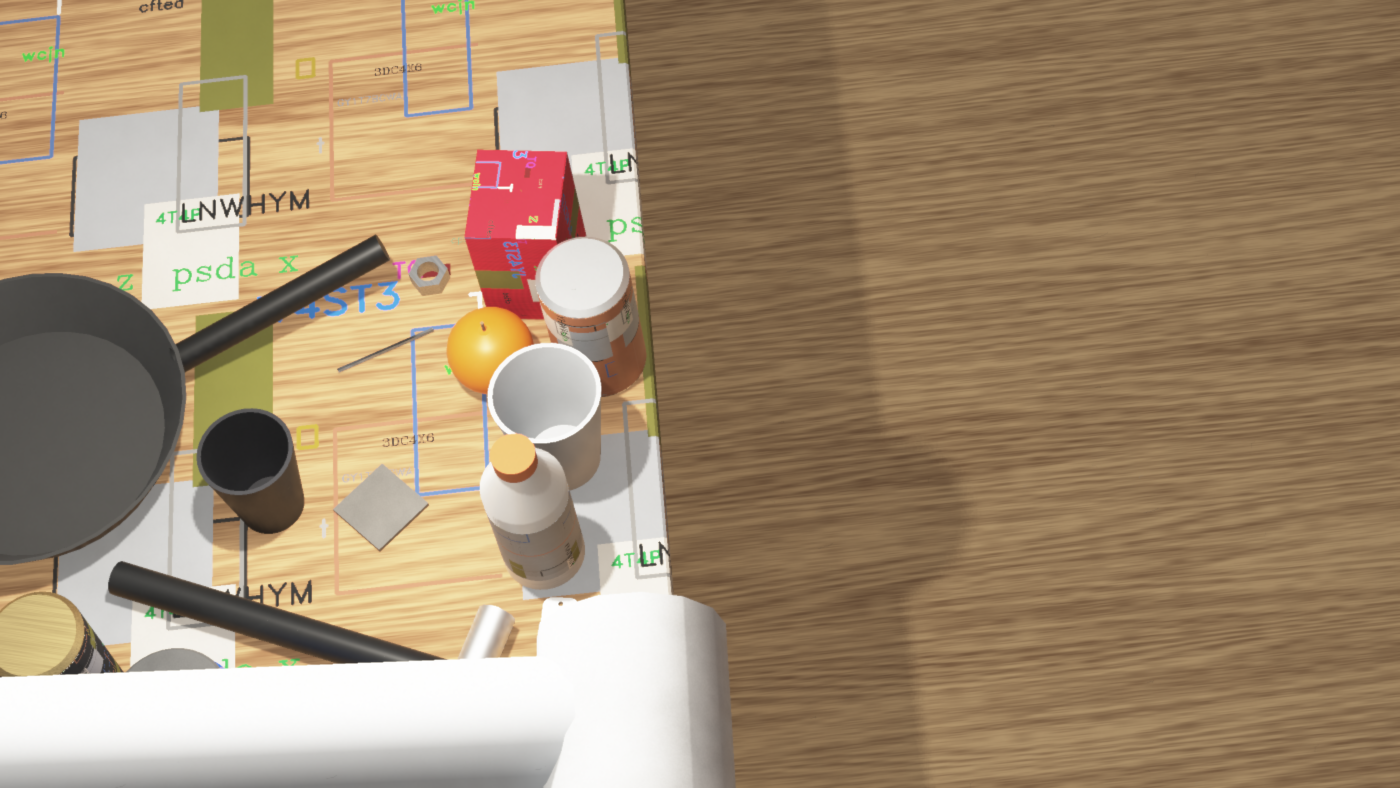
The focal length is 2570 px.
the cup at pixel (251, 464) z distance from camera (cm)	184
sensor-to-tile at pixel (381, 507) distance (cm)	184
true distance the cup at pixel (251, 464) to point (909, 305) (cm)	104
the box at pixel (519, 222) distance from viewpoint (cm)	182
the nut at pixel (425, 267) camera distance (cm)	193
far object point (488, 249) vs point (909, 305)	point (909, 305)
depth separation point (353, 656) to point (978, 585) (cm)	79
